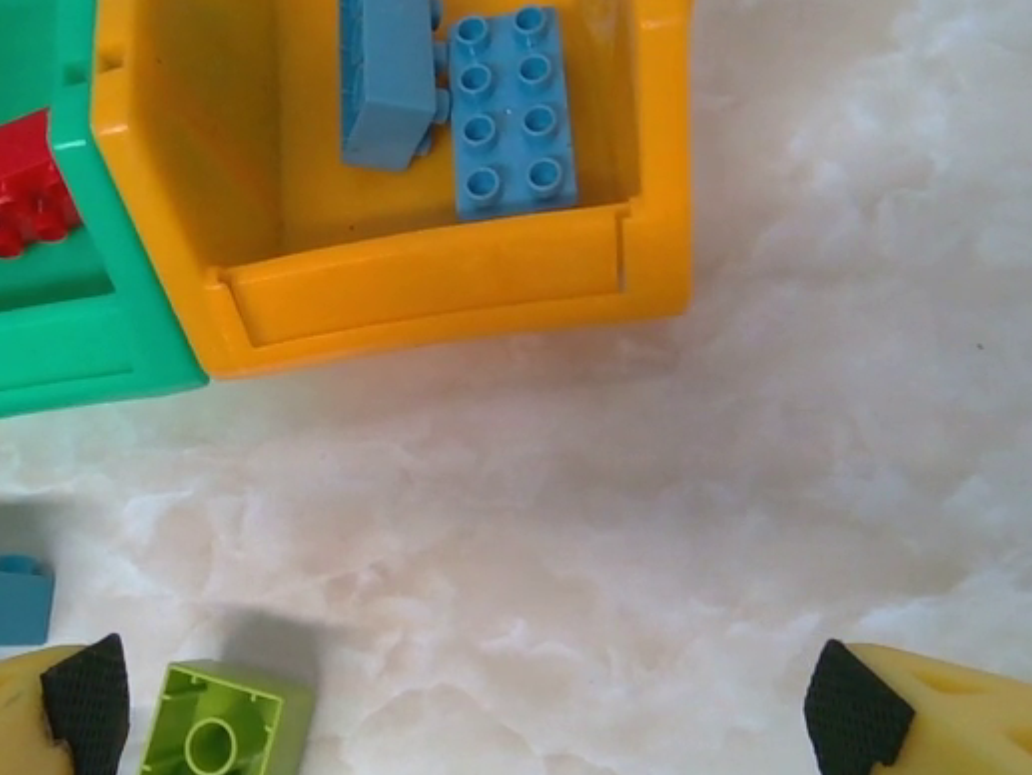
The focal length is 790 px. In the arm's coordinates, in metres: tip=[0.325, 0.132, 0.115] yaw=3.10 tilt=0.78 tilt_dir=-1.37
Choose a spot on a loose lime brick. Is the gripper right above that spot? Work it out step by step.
Loose lime brick: at (222, 762)
Where the gripper would land: (560, 658)
Gap right in the image ≈ -0.079 m
Gap up in the image ≈ -0.023 m
Image right, in the arm's axes = (cos(yaw), sin(yaw)) = (cos(3.10), sin(3.10)) = (-0.999, 0.042)
Image up, in the arm's axes = (-sin(yaw), cos(yaw)) = (-0.042, -0.999)
Move = gap right × image right + gap up × image up = -0.079 × (-0.999, 0.042) + (-0.023) × (-0.042, -0.999) = (0.080, 0.020) m
Goal = tip + move = (0.325, 0.132) + (0.080, 0.020) = (0.405, 0.152) m
Length of the move = √(0.080² + 0.020²) = 0.082 m
Lined up (within 0.02 m)? 0.082 ≥ 0.02, so no
